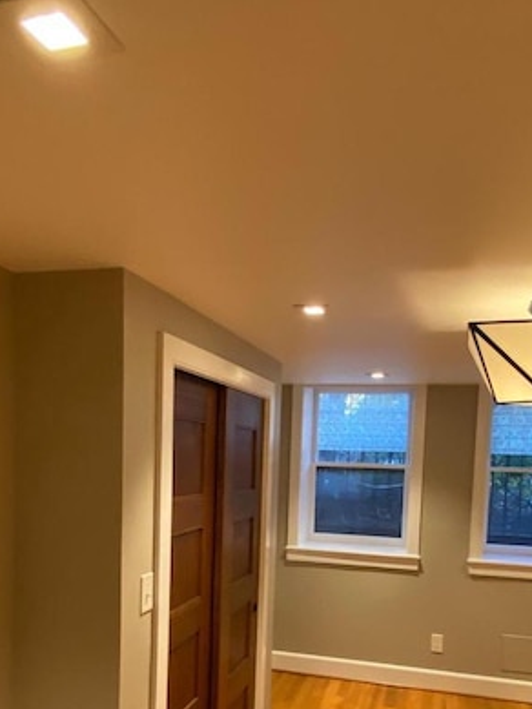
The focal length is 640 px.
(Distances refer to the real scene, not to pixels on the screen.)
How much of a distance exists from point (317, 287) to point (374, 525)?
3069mm

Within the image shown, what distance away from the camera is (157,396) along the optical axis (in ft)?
6.88

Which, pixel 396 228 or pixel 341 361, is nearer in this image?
pixel 396 228

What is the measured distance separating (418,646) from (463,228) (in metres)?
3.69

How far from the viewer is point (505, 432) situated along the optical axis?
4.52 metres

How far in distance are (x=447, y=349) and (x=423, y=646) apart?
7.84 ft

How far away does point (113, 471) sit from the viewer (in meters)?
1.87

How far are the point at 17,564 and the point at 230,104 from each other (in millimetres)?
1504

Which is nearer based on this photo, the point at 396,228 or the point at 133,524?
the point at 396,228

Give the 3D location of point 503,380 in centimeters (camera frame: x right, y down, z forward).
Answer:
(83, 11, 225)

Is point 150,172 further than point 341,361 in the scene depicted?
No

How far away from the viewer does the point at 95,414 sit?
1.91 metres

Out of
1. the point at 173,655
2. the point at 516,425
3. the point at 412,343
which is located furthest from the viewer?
the point at 516,425

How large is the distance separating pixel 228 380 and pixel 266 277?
0.75 metres

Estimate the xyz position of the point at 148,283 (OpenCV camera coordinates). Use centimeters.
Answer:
(-36, -19, 208)

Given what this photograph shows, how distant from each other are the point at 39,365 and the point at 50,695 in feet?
3.38

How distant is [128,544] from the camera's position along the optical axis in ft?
6.16

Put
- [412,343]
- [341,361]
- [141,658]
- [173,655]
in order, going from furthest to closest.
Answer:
[341,361] > [412,343] > [173,655] > [141,658]

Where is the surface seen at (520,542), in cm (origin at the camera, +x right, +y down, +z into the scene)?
(185, 138, 444)

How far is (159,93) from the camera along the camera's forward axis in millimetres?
1090

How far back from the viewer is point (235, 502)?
9.64 feet

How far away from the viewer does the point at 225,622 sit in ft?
8.96

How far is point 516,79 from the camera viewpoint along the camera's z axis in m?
1.02
